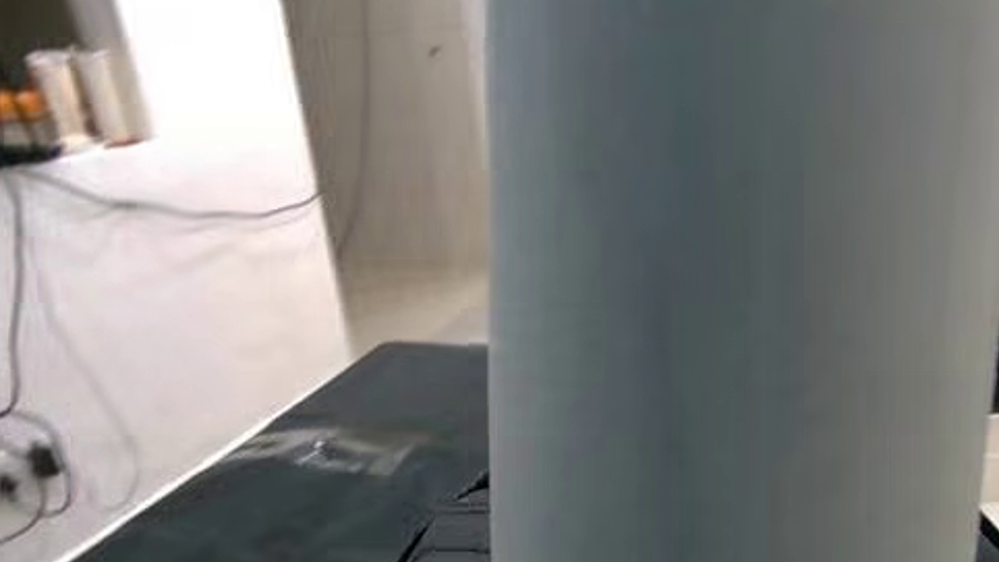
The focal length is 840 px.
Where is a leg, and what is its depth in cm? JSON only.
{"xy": [745, 380], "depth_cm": 5.2}
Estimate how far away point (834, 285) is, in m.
0.052
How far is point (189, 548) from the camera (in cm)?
59.8
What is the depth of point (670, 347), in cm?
5.2
